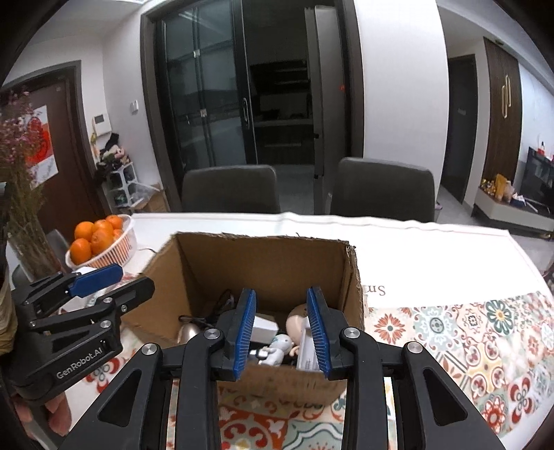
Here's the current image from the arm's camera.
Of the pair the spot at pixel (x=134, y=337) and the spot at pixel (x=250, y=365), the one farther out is the spot at pixel (x=134, y=337).
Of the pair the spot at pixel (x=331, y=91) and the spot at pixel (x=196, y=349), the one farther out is the spot at pixel (x=331, y=91).
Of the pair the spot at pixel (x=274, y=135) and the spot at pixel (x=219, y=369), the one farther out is the spot at pixel (x=274, y=135).
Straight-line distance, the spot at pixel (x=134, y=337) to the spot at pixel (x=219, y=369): 35.1 centimetres.
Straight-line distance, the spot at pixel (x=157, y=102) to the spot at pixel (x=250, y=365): 185.7 centimetres.
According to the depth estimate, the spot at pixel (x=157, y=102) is 122.5 centimetres from the camera.
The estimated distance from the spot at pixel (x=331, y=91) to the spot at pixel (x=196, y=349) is 155.4 centimetres.
